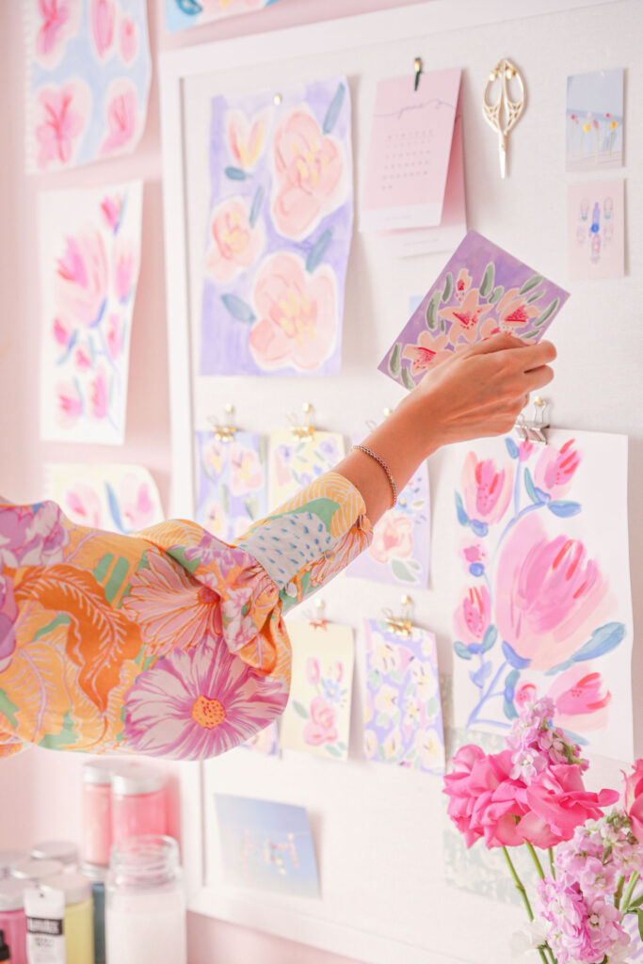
> Need depth of the decorative hanging scissors seen at (504, 105) from the camera.
(a) 0.83 meters (b) 1.36 meters
b
> What's the distance to the purple background painting seen at (258, 187) from the camera position?
(a) 0.75 meters (b) 1.52 meters
b
> Distance between the purple background painting seen at (258, 187) and the decorative hanging scissors seen at (504, 105) please
(a) 0.27 meters (b) 0.13 meters (c) 0.03 meters (d) 0.07 meters
a
> How far is the spot at (520, 7) from me, looking through this camera?
(a) 1.34 meters (b) 0.75 meters
a
> Estimate, in the real 3D scene, the distance from the spot at (581, 315) to the jar with lid seen at (97, 811).
(a) 0.39 meters (b) 0.77 meters
b
